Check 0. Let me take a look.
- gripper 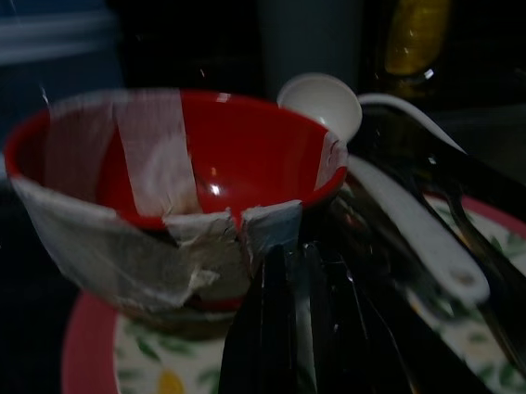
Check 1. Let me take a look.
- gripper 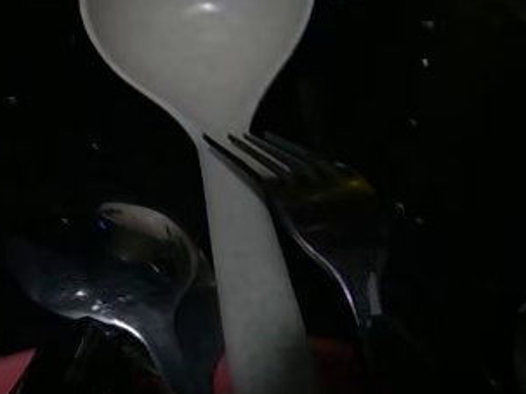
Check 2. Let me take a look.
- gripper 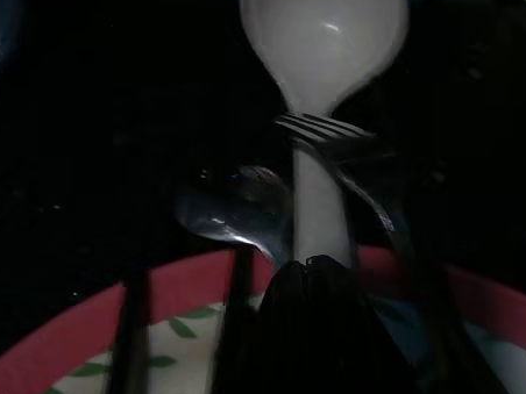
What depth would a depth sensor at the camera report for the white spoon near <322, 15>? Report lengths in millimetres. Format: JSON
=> {"estimate_mm": 194}
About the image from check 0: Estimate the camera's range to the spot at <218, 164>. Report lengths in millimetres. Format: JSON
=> {"estimate_mm": 203}
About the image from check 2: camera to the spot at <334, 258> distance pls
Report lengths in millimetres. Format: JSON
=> {"estimate_mm": 120}
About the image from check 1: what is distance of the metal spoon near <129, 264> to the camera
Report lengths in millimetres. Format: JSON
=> {"estimate_mm": 138}
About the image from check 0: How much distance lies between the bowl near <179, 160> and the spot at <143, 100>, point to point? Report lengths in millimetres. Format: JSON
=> {"estimate_mm": 34}
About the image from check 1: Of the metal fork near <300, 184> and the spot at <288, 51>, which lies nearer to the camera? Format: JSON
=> {"estimate": "metal fork near <300, 184>"}
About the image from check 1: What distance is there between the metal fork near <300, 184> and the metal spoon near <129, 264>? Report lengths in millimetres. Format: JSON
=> {"estimate_mm": 40}
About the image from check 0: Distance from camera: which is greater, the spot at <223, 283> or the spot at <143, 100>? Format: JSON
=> {"estimate": "spot at <143, 100>"}
